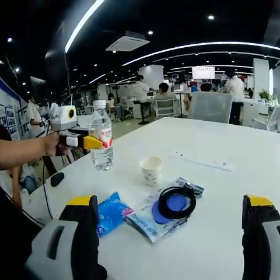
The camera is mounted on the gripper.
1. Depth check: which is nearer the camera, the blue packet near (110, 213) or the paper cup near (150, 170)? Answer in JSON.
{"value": "blue packet"}
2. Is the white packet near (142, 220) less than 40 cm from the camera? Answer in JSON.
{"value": true}
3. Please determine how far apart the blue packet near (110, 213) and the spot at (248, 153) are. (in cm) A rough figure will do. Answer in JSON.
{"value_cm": 63}
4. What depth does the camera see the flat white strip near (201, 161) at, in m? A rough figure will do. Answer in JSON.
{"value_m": 0.47}
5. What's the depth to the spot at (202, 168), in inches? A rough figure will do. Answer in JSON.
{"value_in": 17}
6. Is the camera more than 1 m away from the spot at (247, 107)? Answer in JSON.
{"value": true}
